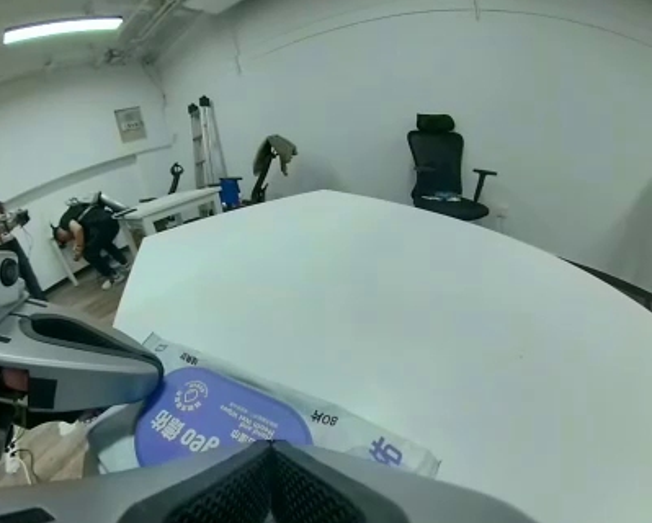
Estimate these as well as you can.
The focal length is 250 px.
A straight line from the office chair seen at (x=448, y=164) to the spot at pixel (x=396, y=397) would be 2431mm long.
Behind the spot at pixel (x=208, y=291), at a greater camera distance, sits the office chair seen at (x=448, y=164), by 1848mm.
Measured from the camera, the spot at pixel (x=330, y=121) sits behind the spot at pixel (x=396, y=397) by 2416mm.
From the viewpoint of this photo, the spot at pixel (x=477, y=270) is 312mm away.
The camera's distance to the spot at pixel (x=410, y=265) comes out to 328mm.
